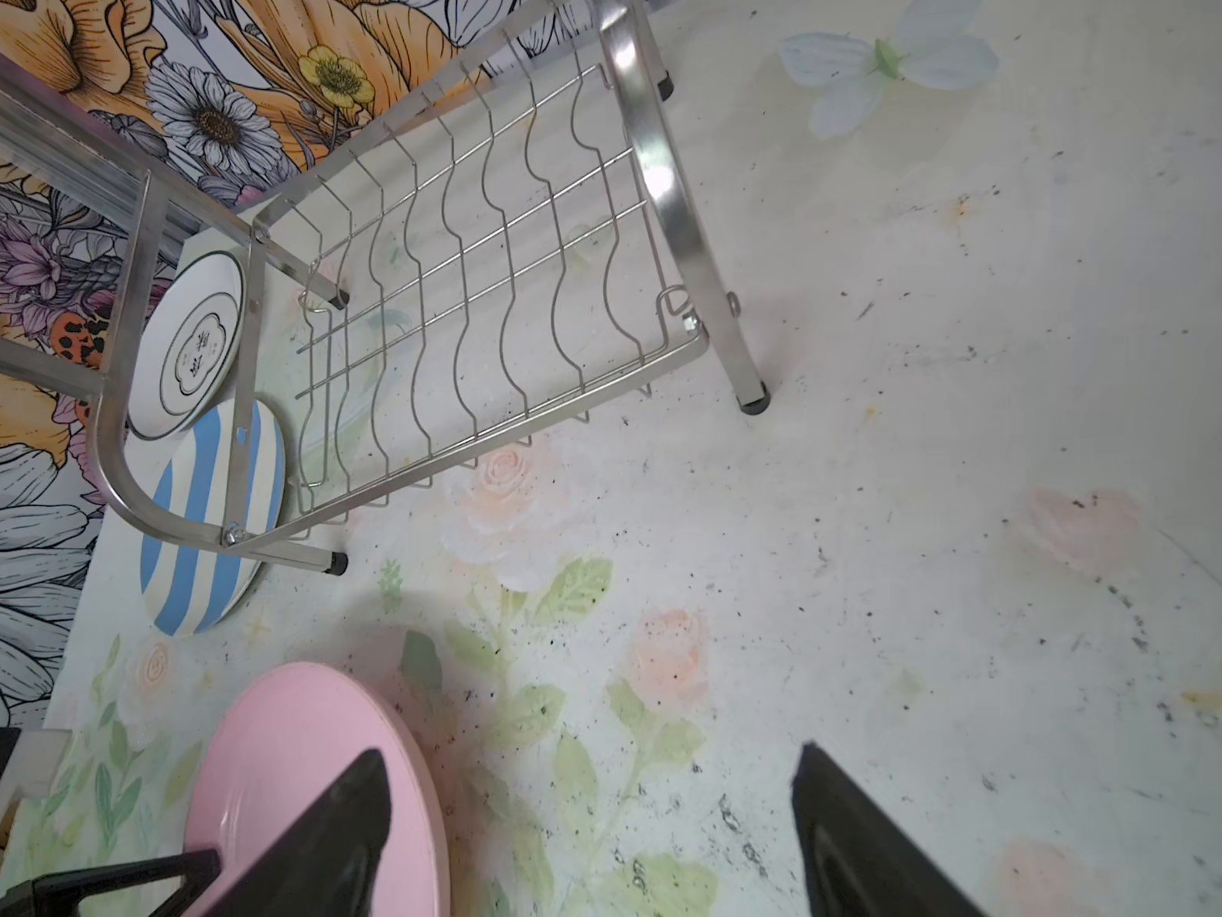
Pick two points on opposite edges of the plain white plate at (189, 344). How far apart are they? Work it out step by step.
Physical size ≈ 18.7 cm
Edge pixels: (167, 435), (211, 253)
Size in the image = √((211 − 167)² + (435 − 253)²) = 187 px
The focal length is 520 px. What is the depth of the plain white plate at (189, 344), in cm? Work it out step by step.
Depth = focal length × physical size / size in the image = 520 × 18.7 / 187 = 52.0 cm
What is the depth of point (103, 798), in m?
0.430
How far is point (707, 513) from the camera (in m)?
0.269
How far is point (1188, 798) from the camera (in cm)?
17.4
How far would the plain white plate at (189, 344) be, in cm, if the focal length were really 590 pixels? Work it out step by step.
Depth = focal length × physical size / size in the image = 590 × 18.7 / 187 = 59.0 cm
